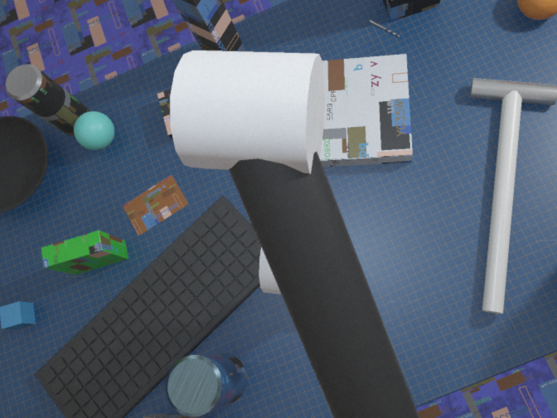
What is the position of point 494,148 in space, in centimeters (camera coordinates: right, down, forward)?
(29.4, -8.3, 72.8)

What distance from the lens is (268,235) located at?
334 mm

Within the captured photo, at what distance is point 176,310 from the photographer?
74.0 cm

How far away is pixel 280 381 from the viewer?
0.71m

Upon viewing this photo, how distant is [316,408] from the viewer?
692 mm

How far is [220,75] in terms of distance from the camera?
0.31 m

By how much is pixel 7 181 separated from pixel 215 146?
657 millimetres

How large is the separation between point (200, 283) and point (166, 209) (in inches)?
4.99

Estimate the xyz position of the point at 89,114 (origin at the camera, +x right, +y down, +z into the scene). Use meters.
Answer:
(-0.273, -0.136, 0.797)

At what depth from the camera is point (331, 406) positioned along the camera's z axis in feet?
1.20

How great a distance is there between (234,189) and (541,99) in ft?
1.44

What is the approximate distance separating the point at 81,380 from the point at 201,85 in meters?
0.57

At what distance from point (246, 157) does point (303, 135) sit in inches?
1.53

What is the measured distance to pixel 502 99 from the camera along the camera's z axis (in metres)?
0.73

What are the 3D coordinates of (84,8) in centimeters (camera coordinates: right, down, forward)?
(-71.6, -73.8, 202.9)

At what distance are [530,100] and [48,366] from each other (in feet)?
2.46

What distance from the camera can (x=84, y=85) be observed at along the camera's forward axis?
6.392ft

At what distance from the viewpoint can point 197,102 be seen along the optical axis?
0.31 meters
